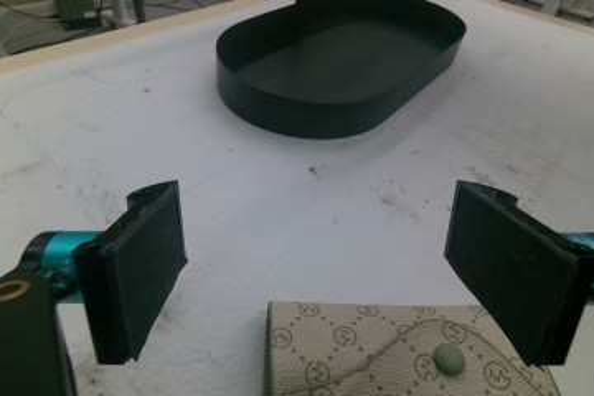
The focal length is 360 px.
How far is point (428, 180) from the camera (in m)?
0.243
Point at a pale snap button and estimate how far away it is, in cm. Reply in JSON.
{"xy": [447, 360], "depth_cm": 12.4}
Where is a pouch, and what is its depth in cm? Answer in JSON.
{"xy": [396, 353], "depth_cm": 12.6}
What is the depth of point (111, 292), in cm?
6.6
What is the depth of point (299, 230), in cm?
20.4
